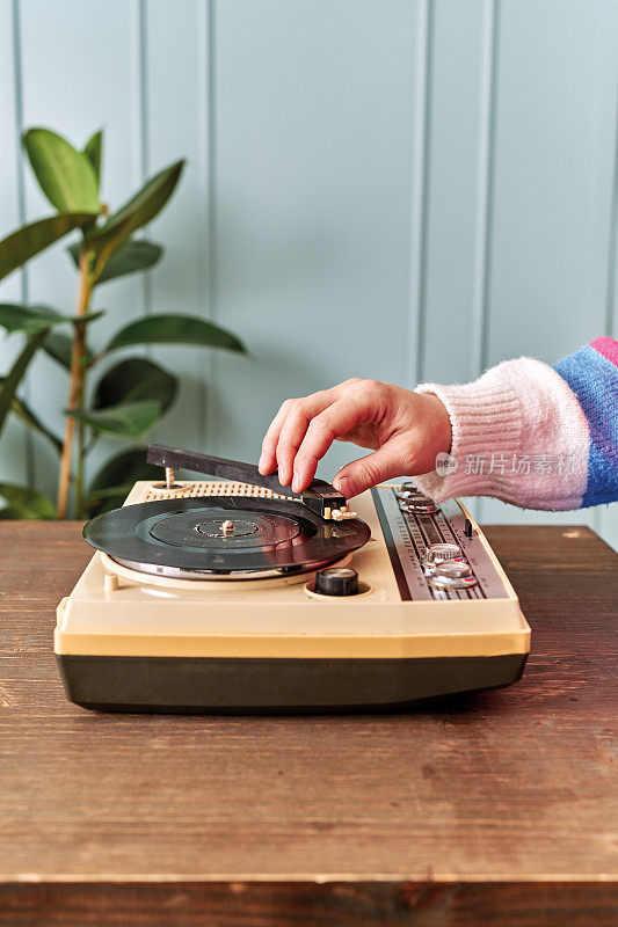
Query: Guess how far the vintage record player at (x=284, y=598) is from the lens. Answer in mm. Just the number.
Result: 754
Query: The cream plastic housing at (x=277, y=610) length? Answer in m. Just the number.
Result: 0.256
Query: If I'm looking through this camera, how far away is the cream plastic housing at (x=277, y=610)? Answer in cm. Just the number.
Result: 74.0
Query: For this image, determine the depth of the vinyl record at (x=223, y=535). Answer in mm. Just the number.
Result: 833
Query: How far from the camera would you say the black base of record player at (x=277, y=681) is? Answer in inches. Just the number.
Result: 29.3
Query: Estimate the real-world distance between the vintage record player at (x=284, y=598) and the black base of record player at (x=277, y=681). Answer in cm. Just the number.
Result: 4.7
